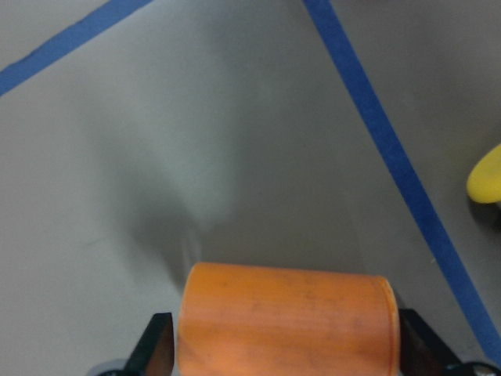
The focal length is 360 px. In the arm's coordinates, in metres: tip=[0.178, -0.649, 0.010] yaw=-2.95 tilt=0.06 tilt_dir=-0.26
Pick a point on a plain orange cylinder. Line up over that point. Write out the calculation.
Plain orange cylinder: pixel (253, 320)
Spot straight below the gripper: (280, 319)
Offset right in the picture ≈ -0.010 m
Offset up in the picture ≈ 0.011 m
Picture right, in the arm's axes = (cos(yaw), sin(yaw)) = (cos(-2.95), sin(-2.95)) = (-0.982, -0.190)
Picture up, in the arm's axes = (-sin(yaw), cos(yaw)) = (0.190, -0.982)
Move = offset right × picture right + offset up × picture up = -0.010 × (-0.982, -0.190) + 0.011 × (0.190, -0.982) = (0.012, -0.009) m
Target = tip + move = (0.178, -0.649) + (0.012, -0.009) = (0.190, -0.658) m
Distance to move = √(0.012² + (-0.009)²) = 0.015 m
Lined up to begin with (within 0.02 m)? 0.015 < 0.02, so yes
